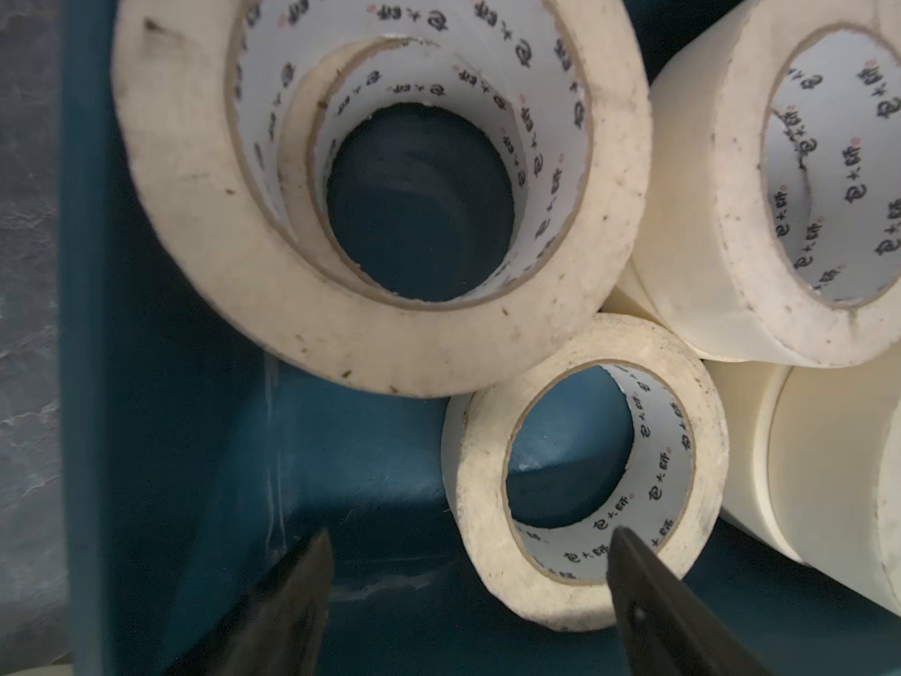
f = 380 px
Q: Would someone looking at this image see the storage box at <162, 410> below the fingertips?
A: no
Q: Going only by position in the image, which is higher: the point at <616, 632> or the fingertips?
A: the fingertips
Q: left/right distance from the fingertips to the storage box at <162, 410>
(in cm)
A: 7.2 centimetres left
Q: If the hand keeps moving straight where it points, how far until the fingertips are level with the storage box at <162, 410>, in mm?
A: 9 millimetres
